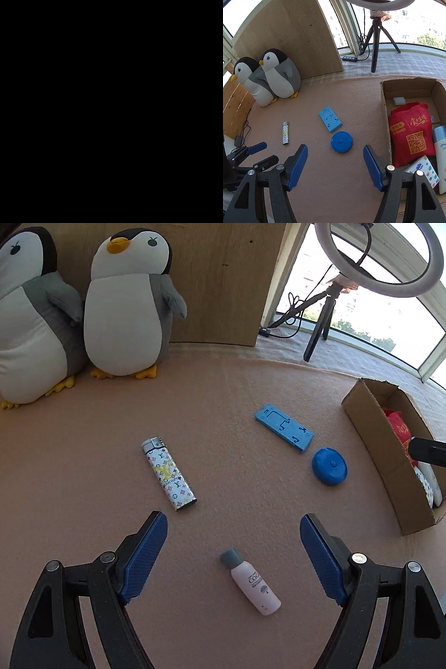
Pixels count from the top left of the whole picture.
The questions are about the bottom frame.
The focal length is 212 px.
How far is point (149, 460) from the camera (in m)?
0.199
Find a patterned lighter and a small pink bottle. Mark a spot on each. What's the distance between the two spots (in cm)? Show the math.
Patterned lighter: at (168, 474), depth ≈ 19.5 cm
Small pink bottle: at (254, 582), depth ≈ 15.4 cm
Gap in the image plane ≈ 11.8 cm
Depth gap = 19.5 − 15.4 = 4.1 cm
Straight-line distance = √(gap in the image plane² + depth gap²) = √(11.8² + 4.1²) = 12.5 cm
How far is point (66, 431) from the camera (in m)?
0.199
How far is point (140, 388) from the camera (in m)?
0.254
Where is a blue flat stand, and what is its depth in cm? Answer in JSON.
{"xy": [284, 427], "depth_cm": 26.0}
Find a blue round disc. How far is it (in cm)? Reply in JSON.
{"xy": [330, 466], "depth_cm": 23.6}
